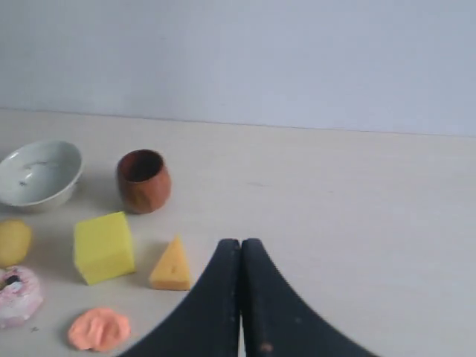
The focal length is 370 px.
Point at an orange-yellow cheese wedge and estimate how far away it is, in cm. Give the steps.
Position in the image: (172, 265)
Opposite edges: (169, 242), (169, 289)
Size in the image = 289 − 242 = 47 px
True size ≈ 5.8 cm
Depth = focal length × true size ÷ size in the image = 370 × 5.8 ÷ 47 = 45.7 cm
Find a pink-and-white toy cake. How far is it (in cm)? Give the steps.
Position in the image: (16, 297)
Opposite edges: (21, 266), (21, 323)
Size in the image = 323 − 266 = 57 px
True size ≈ 6.7 cm
Depth = focal length × true size ÷ size in the image = 370 × 6.7 ÷ 57 = 43.5 cm
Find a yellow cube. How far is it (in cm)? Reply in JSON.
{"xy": [105, 248], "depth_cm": 45.3}
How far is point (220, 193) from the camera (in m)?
0.586
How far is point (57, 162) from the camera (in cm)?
60.3
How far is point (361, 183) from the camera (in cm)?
59.8
